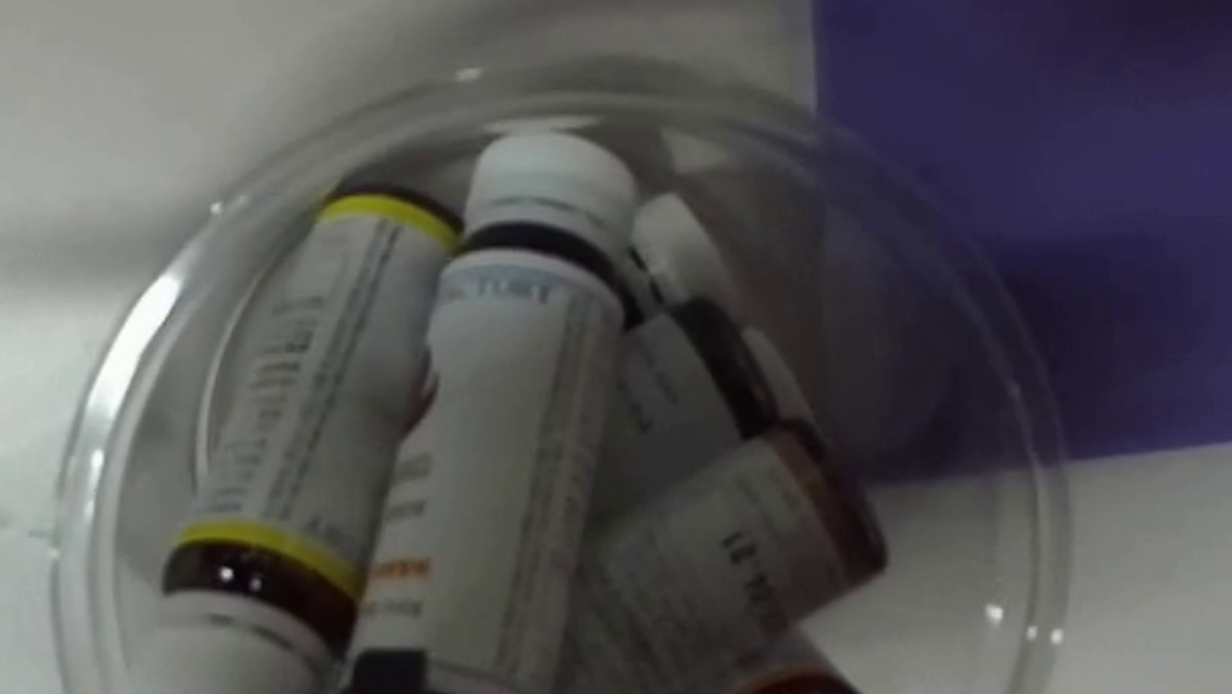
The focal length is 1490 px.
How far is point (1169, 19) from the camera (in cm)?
23.6
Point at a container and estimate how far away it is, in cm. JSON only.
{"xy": [942, 635], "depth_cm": 26.3}
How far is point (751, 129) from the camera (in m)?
0.233
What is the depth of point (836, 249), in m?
0.240
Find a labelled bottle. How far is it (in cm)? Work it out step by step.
Position in the image: (265, 574)
Edge pixels: (217, 452), (382, 503)
Size in pixels = √((382 - 217)² + (503 - 452)²) = 173 px
Real size ≈ 2.1 cm
Depth = focal length · real size / size in pixels = 1490 · 2.1 / 173 = 18.1 cm
